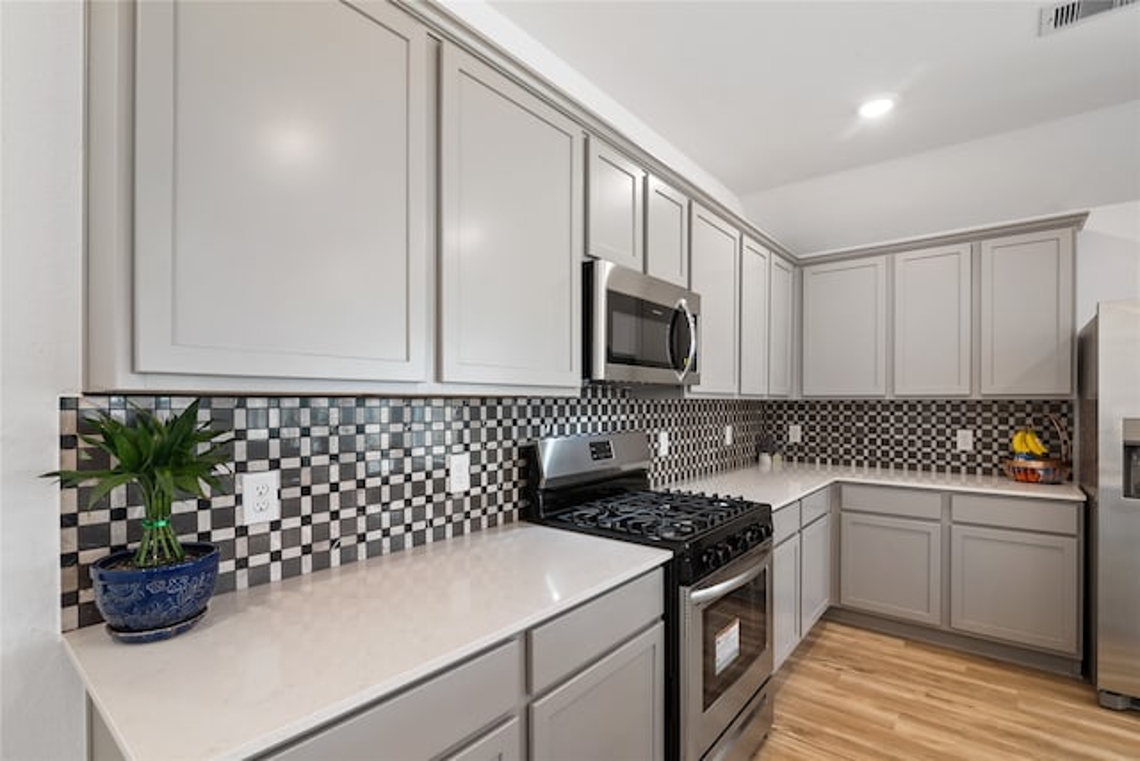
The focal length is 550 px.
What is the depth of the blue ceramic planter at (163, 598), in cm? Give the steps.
Opposite edges: (90, 576), (218, 576)
Actual size: about 23.1 cm
Apparent size = 218 - 90 = 128 px
Distance = focal length * actual size / apparent size = 550 * 23.1 / 128 = 99.3 cm
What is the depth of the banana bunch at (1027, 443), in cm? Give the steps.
Opposite edges: (1010, 447), (1047, 447)
Actual size: about 21.1 cm
Apparent size = 1047 - 1010 = 37 px
Distance = focal length * actual size / apparent size = 550 * 21.1 / 37 = 313.6 cm
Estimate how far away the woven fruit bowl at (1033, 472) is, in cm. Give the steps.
Opposite edges: (1003, 471), (1070, 472)
Actual size: about 37.5 cm
Apparent size = sqrt((1070 - 1003)^2 + (472 - 471)^2) = 67 px
Distance = focal length * actual size / apparent size = 550 * 37.5 / 67 = 307.8 cm
